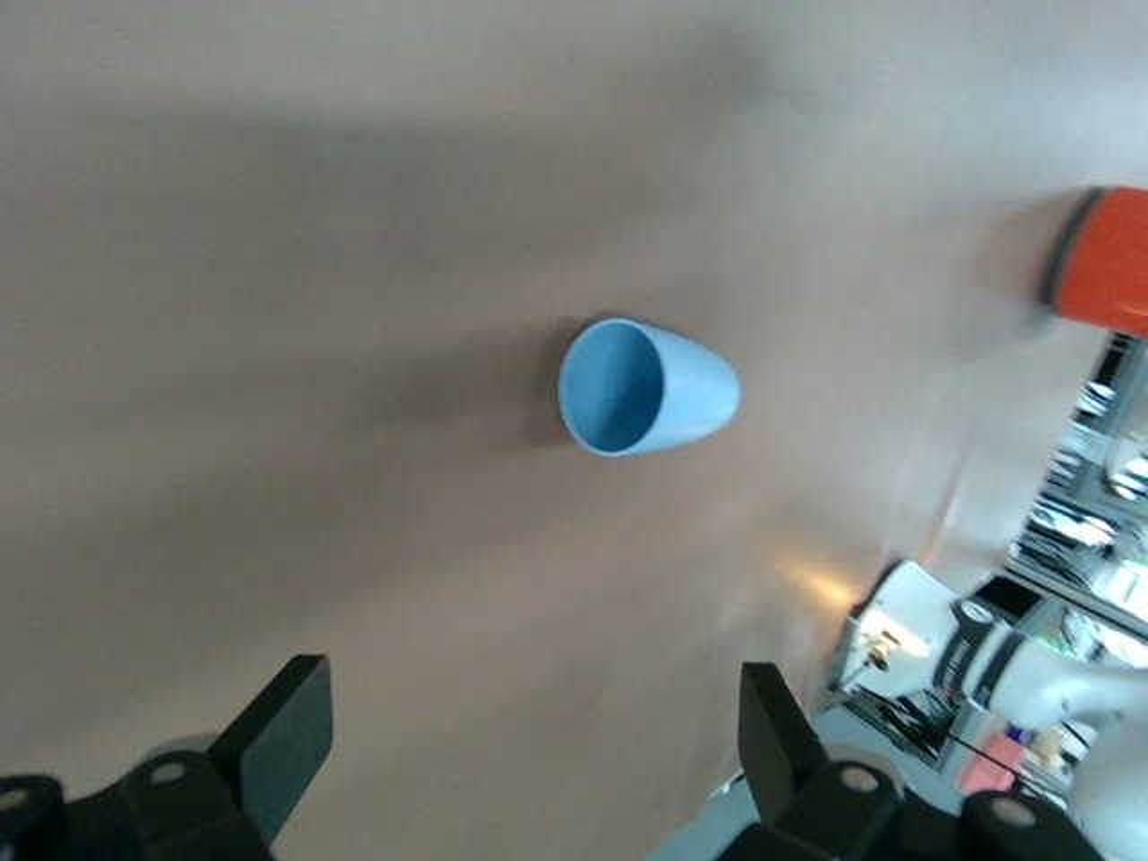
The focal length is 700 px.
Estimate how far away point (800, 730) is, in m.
0.12
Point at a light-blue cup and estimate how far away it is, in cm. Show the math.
Position in the image: (643, 386)
Edge pixels: (559, 396), (731, 368)
Size in the image = √((731 - 559)² + (396 - 368)²) = 174 px
Physical size ≈ 11.2 cm
Distance = focal length · physical size / size in the image = 700 · 11.2 / 174 = 45.1 cm
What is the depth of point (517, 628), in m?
0.49
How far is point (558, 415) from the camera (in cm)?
43.2
